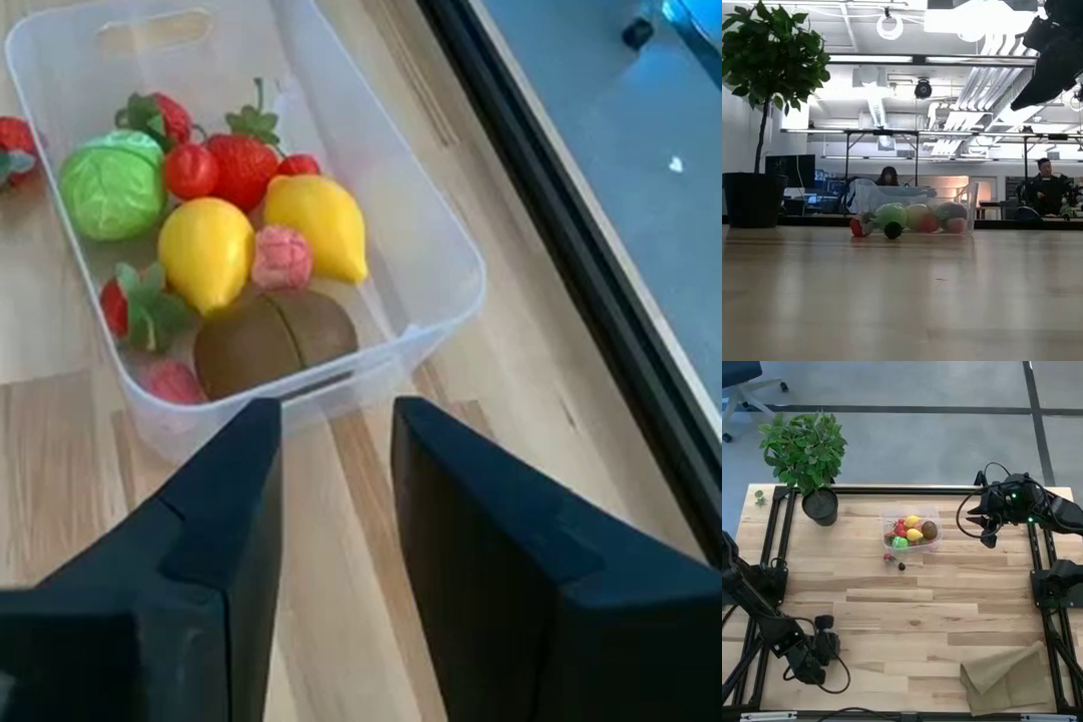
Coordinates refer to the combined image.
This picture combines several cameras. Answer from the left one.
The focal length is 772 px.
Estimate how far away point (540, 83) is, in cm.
172.4
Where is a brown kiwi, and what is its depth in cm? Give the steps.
Location: (273, 334)
Opposite edges: (195, 361), (342, 307)
Size in the image = √((342 − 195)² + (361 − 307)²) = 157 px
Actual size ≈ 6.4 cm
Distance = focal length × actual size ÷ size in the image = 772 × 6.4 ÷ 157 = 31.5 cm
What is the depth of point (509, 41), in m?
1.793
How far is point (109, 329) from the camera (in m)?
0.317
